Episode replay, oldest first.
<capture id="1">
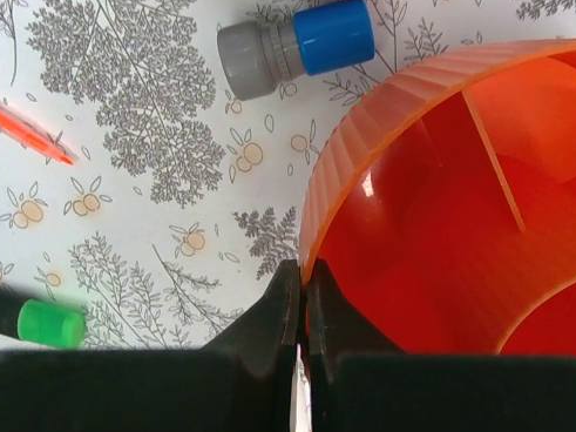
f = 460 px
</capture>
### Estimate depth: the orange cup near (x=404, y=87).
About 5.7 inches

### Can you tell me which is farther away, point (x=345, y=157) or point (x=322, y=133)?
Point (x=322, y=133)

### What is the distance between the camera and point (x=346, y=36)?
About 7.4 inches

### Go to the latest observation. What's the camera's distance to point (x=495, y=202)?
About 6.7 inches

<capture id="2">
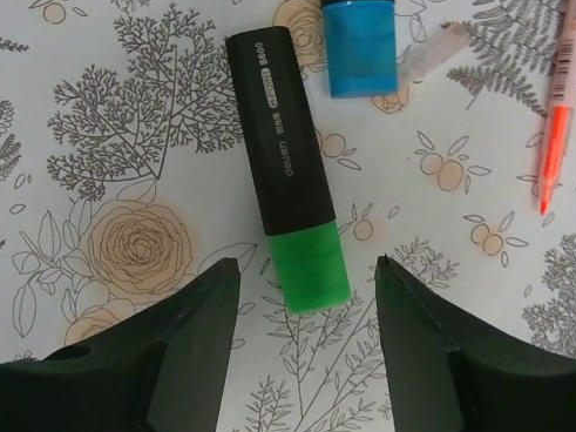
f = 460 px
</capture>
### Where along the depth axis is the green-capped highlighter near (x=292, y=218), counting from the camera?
About 6.6 inches

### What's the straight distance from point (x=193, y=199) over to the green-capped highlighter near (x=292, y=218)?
About 1.6 inches

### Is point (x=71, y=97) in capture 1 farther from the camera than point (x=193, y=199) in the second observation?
Yep

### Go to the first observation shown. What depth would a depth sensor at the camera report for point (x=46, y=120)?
About 9.6 inches

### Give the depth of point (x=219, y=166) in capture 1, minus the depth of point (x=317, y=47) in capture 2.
2.6 inches

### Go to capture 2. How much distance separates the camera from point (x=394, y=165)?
About 7.3 inches

